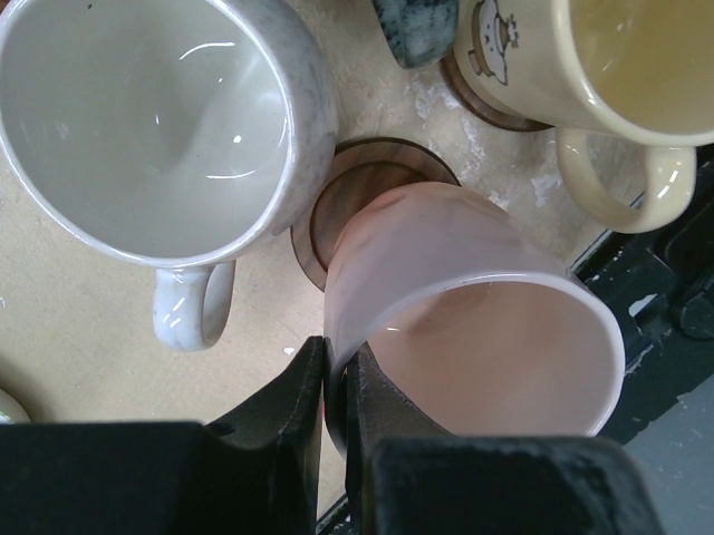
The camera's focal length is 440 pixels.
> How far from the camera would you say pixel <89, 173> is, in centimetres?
13.6
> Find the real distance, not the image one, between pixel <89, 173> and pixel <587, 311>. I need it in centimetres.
15.5
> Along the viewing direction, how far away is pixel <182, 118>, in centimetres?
18.3
